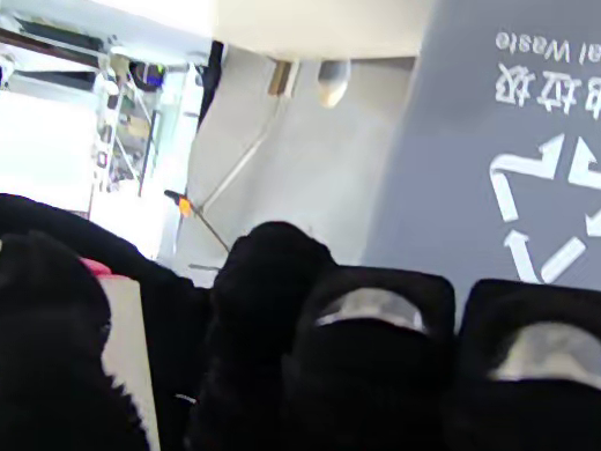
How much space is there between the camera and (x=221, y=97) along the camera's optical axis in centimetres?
115.8

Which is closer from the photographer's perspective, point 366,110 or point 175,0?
point 175,0

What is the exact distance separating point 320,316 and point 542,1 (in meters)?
0.33

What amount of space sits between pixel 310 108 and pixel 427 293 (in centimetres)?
92.7

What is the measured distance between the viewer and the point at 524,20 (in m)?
0.35

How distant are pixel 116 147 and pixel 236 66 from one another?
4.76m

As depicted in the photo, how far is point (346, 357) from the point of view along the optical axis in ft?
0.25

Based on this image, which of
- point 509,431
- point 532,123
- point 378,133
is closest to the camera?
point 509,431

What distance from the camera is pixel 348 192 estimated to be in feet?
2.93

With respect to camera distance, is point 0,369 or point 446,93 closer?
point 0,369

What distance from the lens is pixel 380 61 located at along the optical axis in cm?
88.1

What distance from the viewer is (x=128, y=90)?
6118 mm

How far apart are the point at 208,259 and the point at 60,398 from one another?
3.427 ft

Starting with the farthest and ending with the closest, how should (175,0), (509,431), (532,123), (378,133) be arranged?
(378,133) > (175,0) > (532,123) > (509,431)

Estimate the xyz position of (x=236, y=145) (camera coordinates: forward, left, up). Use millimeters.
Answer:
(1107, 108, 138)

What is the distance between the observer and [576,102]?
1.100ft

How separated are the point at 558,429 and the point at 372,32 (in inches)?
25.20

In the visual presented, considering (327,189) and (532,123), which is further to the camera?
(327,189)

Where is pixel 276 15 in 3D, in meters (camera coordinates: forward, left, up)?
(0.684, 0.024, 0.224)

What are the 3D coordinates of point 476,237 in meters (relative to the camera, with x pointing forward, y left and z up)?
(0.356, -0.102, -0.007)

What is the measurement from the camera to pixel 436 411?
2.96 inches

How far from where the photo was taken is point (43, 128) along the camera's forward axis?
5.03 metres

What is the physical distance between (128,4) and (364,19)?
1.232 feet
